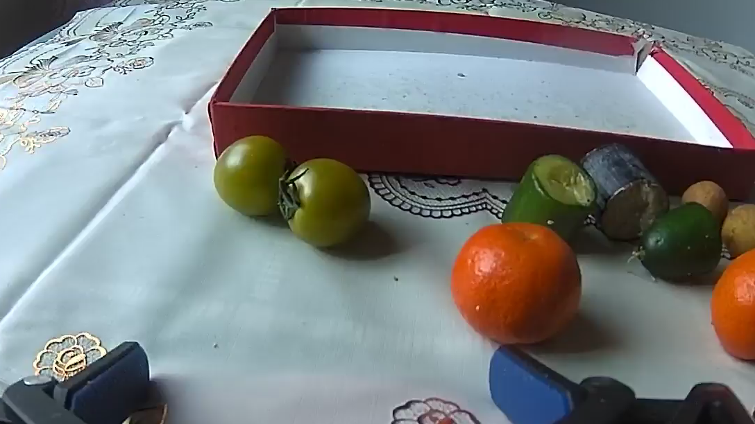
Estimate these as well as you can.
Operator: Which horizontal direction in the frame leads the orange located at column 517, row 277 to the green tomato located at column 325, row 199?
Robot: left
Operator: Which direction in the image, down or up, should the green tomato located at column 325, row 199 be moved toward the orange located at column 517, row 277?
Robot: down
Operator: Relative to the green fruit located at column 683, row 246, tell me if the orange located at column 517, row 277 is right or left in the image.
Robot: left
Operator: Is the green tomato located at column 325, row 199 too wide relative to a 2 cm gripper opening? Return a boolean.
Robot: true
